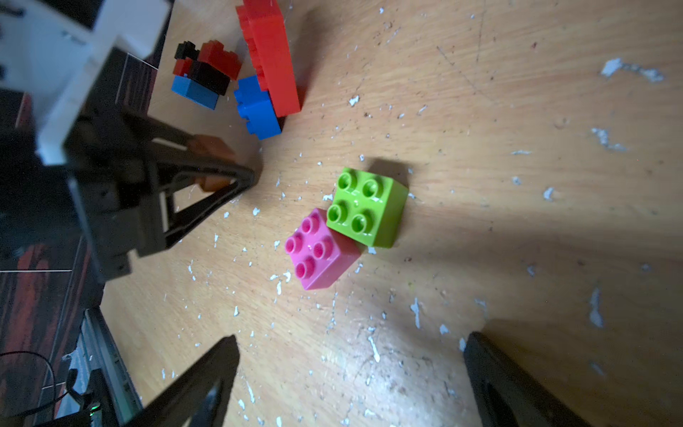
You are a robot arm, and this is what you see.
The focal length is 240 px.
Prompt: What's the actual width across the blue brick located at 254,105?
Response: 25 mm.

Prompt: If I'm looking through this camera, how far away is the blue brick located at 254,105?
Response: 172 mm.

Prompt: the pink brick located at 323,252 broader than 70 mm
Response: No.

